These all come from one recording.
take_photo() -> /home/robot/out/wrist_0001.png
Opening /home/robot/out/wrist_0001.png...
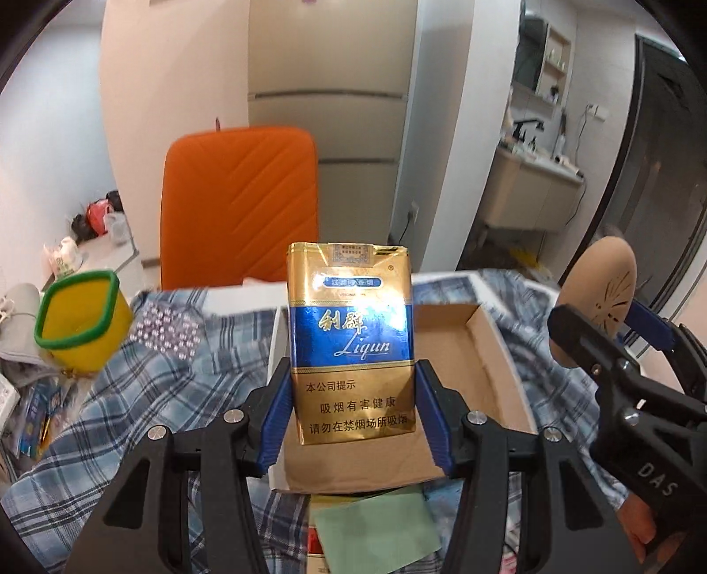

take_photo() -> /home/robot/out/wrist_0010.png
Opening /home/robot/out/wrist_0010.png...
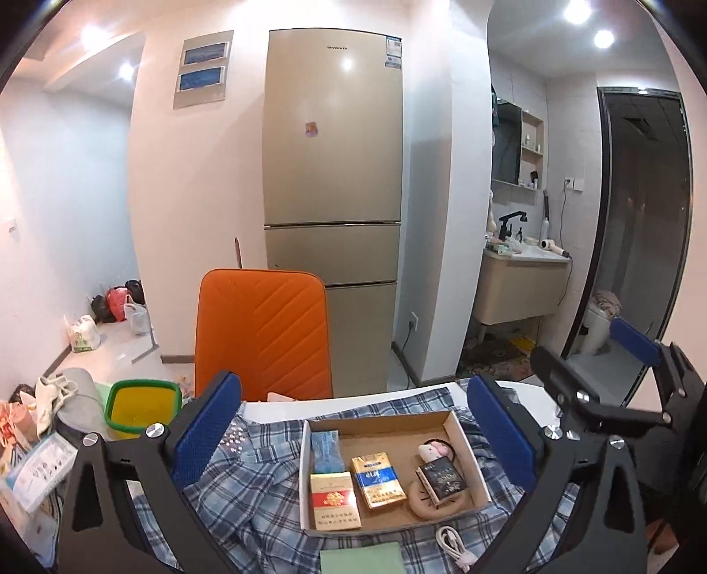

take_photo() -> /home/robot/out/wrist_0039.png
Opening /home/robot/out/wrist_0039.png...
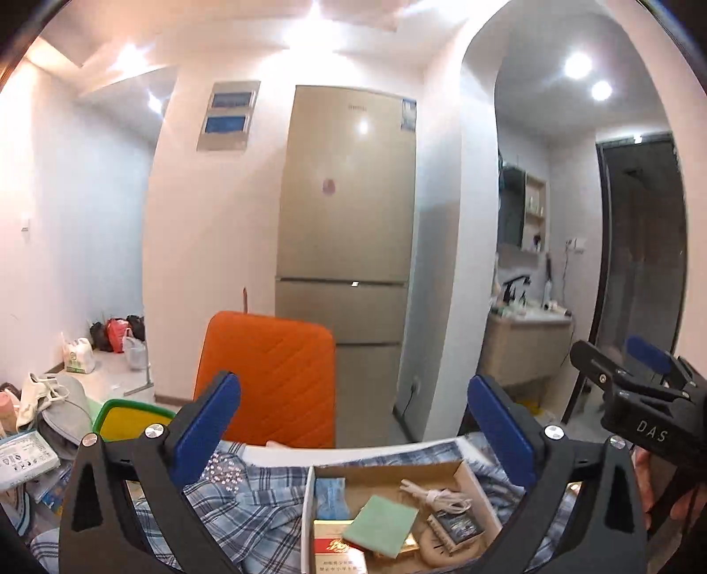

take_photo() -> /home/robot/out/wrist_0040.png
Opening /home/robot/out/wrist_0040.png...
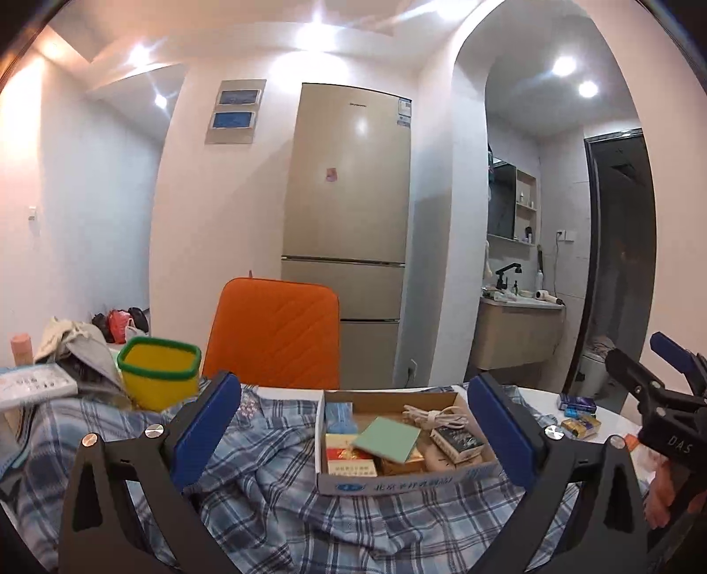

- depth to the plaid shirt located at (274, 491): 22.1cm
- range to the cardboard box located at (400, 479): 24.0cm
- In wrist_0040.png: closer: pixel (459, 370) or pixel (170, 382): pixel (170, 382)
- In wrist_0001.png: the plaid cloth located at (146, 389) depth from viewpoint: 19.8cm
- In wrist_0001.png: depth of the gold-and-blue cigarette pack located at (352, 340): 10.7cm
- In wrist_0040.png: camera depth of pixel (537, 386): 175.9cm
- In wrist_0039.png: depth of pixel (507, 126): 154.1cm
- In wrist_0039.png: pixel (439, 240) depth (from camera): 131.6cm
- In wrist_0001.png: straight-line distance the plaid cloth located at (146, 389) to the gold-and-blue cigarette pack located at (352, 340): 23.3cm
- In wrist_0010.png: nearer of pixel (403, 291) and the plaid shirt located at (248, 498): the plaid shirt located at (248, 498)
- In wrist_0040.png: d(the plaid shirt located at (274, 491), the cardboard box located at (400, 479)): 13.4cm
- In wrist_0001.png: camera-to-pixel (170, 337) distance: 26.0cm
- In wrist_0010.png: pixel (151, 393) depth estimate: 33.8cm
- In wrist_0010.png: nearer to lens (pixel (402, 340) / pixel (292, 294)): pixel (292, 294)
